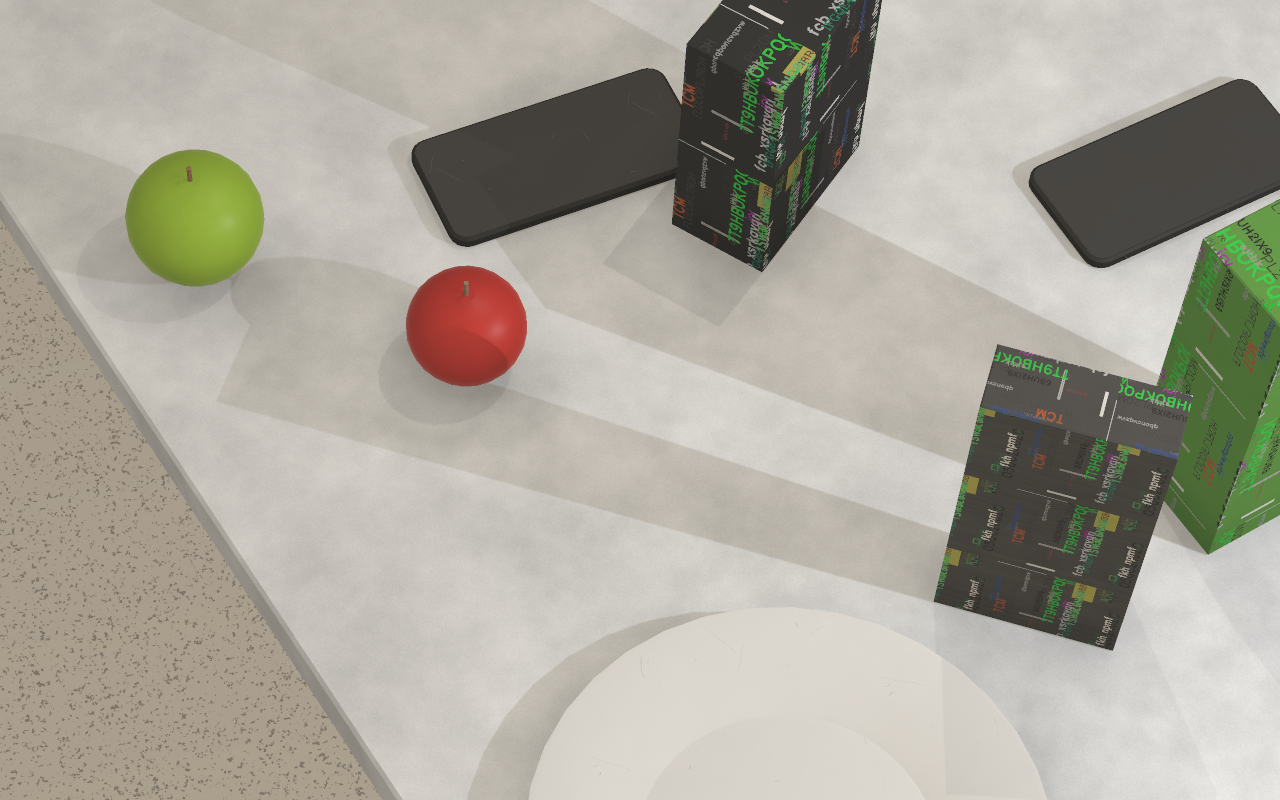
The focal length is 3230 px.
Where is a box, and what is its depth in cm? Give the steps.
Pixel: (1060, 496)
Edges: (964, 473), (1155, 523)
Span in the image = sqrt((1155 - 964)**2 + (523 - 473)**2) = 197 px
Physical span ~ 9.3 cm
Distance = focal length * physical span / span in the image = 3230 * 9.3 / 197 = 152.5 cm
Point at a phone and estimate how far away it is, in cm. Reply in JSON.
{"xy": [552, 157], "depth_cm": 176.6}
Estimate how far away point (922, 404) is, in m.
1.698
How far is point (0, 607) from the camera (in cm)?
234.4
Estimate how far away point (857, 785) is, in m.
1.570
